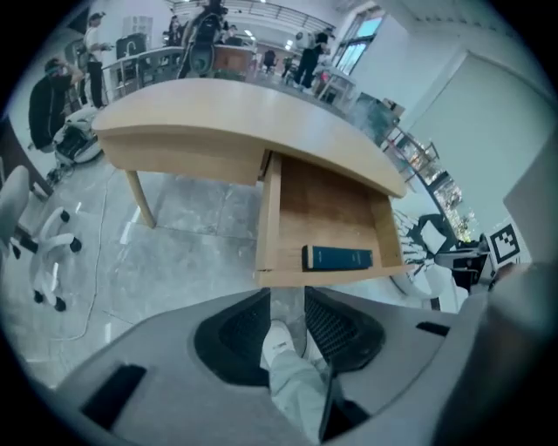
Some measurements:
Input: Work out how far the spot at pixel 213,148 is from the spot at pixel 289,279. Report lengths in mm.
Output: 231 mm.
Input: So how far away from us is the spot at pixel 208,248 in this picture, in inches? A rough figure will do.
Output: 19 in.
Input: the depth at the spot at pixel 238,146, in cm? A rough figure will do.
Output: 18 cm.
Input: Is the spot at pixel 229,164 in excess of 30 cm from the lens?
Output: No.
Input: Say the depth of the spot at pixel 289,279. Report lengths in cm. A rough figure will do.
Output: 16 cm.
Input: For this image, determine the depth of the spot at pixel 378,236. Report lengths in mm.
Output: 337 mm.
